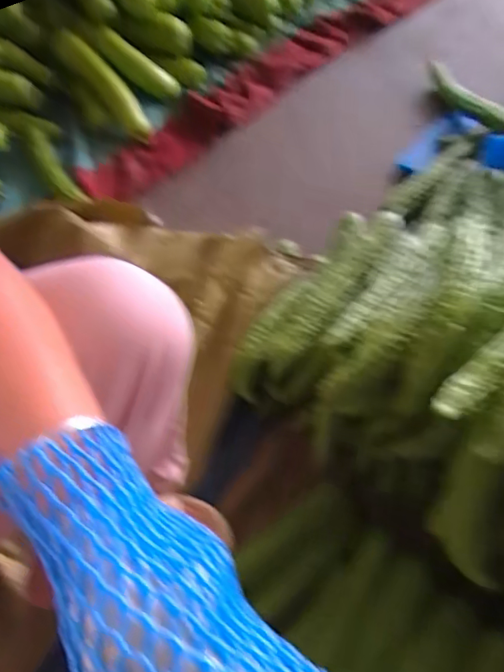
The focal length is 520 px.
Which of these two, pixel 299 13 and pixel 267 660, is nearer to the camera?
pixel 267 660

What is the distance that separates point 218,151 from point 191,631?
93.8 centimetres

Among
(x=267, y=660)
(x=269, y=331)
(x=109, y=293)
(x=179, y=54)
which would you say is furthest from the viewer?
(x=179, y=54)

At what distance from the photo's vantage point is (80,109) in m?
1.05

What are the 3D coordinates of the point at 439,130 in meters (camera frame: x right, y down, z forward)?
(0.399, -0.437, 1.096)

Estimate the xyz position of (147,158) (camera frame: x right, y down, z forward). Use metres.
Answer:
(-0.211, -0.359, 1.042)

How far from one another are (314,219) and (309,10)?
46.9 centimetres

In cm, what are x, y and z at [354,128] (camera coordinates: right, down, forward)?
(22.0, -44.6, 110.8)

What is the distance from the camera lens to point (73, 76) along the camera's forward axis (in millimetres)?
1041

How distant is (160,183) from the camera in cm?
101.0

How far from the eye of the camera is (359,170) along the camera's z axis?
1090 millimetres

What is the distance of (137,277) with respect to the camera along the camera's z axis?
415 millimetres

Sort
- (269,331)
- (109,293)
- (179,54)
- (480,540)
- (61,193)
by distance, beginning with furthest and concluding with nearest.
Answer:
1. (179,54)
2. (61,193)
3. (269,331)
4. (480,540)
5. (109,293)

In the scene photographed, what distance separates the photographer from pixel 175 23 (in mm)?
1044

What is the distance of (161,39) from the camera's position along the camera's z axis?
3.502ft

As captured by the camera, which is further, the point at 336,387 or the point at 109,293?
the point at 336,387

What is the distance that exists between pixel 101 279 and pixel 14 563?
47.1 cm

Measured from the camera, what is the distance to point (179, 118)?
104.7 cm

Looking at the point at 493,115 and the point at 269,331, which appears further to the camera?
the point at 493,115

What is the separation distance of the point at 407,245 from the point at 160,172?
533 mm

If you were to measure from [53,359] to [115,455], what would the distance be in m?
0.08

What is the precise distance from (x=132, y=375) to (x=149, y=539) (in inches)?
6.02

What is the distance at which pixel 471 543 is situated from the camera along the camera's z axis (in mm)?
492
